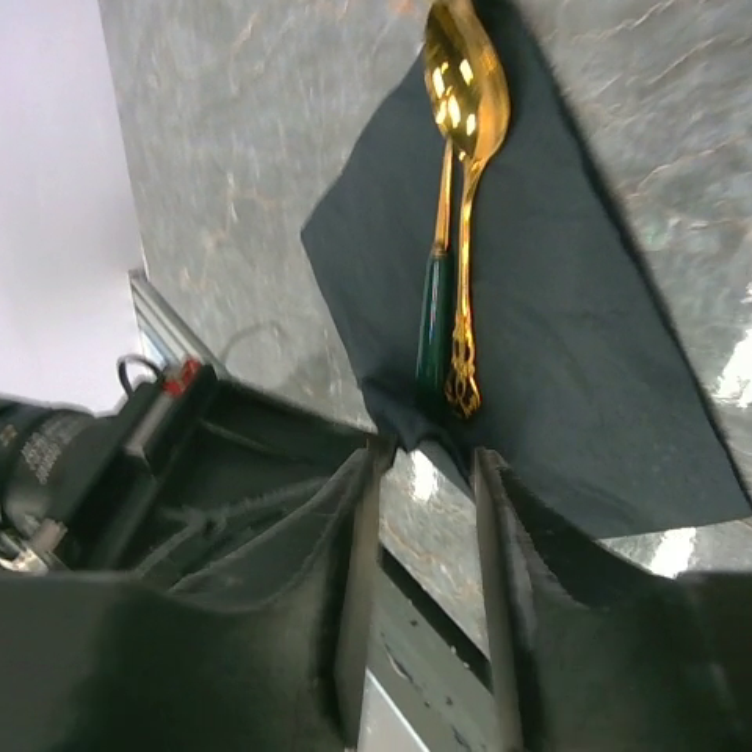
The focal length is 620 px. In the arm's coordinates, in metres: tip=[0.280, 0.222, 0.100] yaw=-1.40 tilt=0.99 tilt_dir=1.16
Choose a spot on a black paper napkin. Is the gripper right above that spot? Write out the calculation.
Black paper napkin: pixel (592, 411)
Where the gripper would land: (639, 377)
Offset right in the picture ≈ -0.017 m
Offset up in the picture ≈ -0.018 m
Picture right, in the arm's axes = (cos(yaw), sin(yaw)) = (cos(-1.40), sin(-1.40)) = (0.170, -0.985)
Picture up, in the arm's axes = (-sin(yaw), cos(yaw)) = (0.985, 0.170)
Move = offset right × picture right + offset up × picture up = -0.017 × (0.170, -0.985) + (-0.018) × (0.985, 0.170) = (-0.021, 0.014) m
Goal = tip + move = (0.280, 0.222) + (-0.021, 0.014) = (0.259, 0.236) m
Distance to move = √((-0.021)² + 0.014²) = 0.025 m
Lined up (within 0.02 m)? 0.025 ≥ 0.02, so no
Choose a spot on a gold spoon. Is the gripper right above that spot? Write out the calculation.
Gold spoon: pixel (464, 77)
Where the gripper would land: (639, 377)
Offset right in the picture ≈ -0.069 m
Offset up in the picture ≈ 0.091 m
Picture right, in the arm's axes = (cos(yaw), sin(yaw)) = (cos(-1.40), sin(-1.40)) = (0.170, -0.985)
Picture up, in the arm's axes = (-sin(yaw), cos(yaw)) = (0.985, 0.170)
Move = offset right × picture right + offset up × picture up = -0.069 × (0.170, -0.985) + 0.091 × (0.985, 0.170) = (0.078, 0.083) m
Goal = tip + move = (0.280, 0.222) + (0.078, 0.083) = (0.358, 0.305) m
Distance to move = √(0.078² + 0.083²) = 0.114 m
Lined up (within 0.02 m)? 0.114 ≥ 0.02, so no
